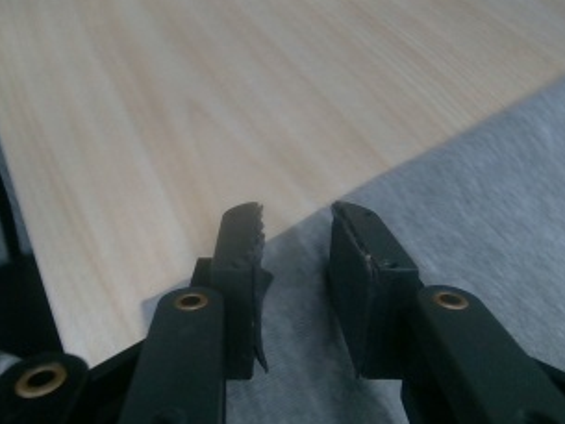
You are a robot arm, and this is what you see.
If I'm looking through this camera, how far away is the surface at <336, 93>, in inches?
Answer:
Approximately 5.8 inches.
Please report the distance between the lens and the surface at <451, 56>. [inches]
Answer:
Approximately 6.2 inches.
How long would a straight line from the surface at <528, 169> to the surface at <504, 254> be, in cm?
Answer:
Approximately 3.3 centimeters.
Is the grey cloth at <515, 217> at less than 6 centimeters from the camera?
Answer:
No.
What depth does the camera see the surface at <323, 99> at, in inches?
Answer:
Approximately 5.8 inches.
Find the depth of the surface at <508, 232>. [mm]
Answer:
Approximately 123 millimeters.
